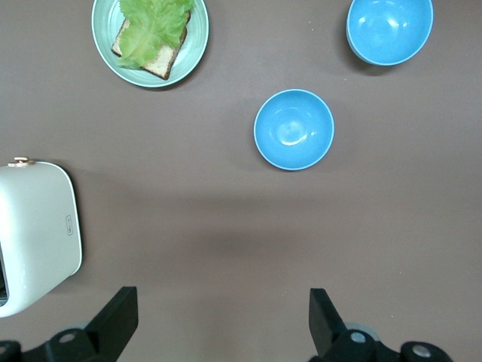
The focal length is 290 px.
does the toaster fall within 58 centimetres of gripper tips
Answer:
yes
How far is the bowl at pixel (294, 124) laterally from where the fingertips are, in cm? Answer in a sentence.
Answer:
Seen from the wrist camera, the bowl at pixel (294, 124) is offset from the fingertips by 10.1 centimetres right.
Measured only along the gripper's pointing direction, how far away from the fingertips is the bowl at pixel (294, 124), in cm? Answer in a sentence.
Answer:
In the pointing direction, the distance still to close between the jaws and the bowl at pixel (294, 124) is 37.3 centimetres.
